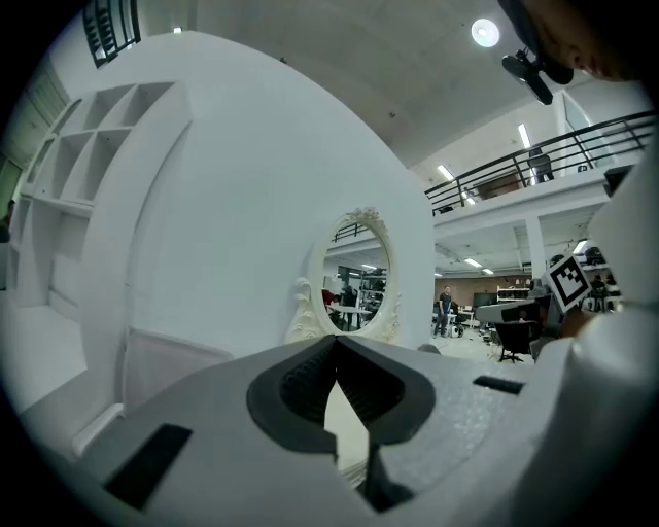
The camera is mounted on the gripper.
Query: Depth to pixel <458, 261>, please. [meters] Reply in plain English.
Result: 4.34 metres, roughly.
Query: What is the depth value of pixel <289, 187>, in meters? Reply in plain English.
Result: 0.67 metres, roughly.
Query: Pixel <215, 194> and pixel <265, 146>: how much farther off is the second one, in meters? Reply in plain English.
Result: 0.10 metres farther.
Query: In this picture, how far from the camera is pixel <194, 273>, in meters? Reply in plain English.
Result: About 0.48 metres from the camera.
